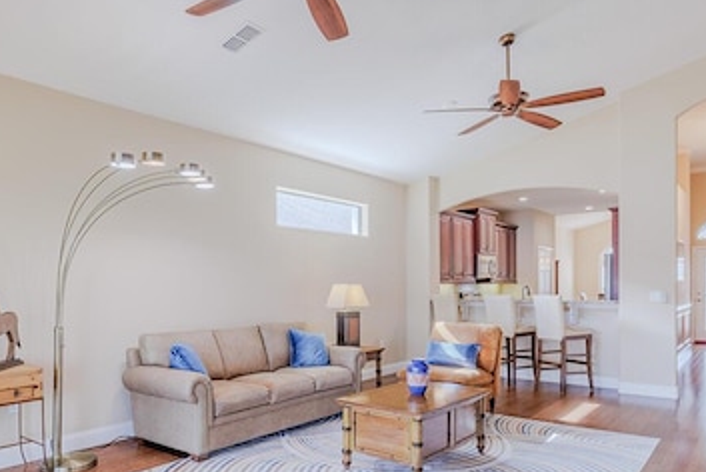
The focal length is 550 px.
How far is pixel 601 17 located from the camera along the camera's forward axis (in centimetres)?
498

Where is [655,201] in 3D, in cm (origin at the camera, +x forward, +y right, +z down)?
(644, 339, -35)

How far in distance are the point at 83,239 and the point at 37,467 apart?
5.82 feet

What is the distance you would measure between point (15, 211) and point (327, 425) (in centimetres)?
310

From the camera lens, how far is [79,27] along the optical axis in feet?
12.0

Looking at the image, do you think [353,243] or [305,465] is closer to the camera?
[305,465]

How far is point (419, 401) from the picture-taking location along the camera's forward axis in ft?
12.3

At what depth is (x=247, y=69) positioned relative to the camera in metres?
4.51

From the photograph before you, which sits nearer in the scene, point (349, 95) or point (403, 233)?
point (349, 95)

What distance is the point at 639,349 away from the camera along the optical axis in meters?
6.38

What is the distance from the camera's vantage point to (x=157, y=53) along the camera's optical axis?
408 centimetres

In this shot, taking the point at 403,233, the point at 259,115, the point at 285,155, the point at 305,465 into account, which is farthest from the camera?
the point at 403,233

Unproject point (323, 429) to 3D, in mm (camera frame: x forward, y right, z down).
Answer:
(4767, -279, 1754)

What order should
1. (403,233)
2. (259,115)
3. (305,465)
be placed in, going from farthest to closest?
1. (403,233)
2. (259,115)
3. (305,465)

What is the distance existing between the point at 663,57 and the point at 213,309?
5.28m

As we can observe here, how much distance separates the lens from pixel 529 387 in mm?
6818

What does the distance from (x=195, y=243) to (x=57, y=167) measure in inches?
54.3

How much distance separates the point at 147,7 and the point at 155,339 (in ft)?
8.22

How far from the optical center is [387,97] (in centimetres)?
557

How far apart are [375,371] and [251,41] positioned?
4.65 meters

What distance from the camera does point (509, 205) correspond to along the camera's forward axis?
9.61 metres

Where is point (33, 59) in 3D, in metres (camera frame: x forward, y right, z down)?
(3.89, -2.24, -1.21)
